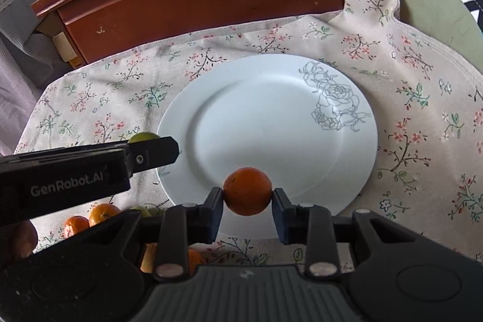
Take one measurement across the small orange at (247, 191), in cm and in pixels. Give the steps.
Physical size ≈ 2.7 cm
Edges: (247, 167), (247, 215)
Size in the image = 215 - 167 = 48 px
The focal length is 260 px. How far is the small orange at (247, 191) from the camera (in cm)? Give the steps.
Distance = focal length * physical size / size in the image = 260 * 2.7 / 48 = 14.6 cm
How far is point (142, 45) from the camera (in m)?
0.360
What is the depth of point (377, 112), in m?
0.234
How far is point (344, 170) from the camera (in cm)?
19.9
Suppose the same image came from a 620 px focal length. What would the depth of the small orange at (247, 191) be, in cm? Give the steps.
Distance = focal length * physical size / size in the image = 620 * 2.7 / 48 = 34.9 cm
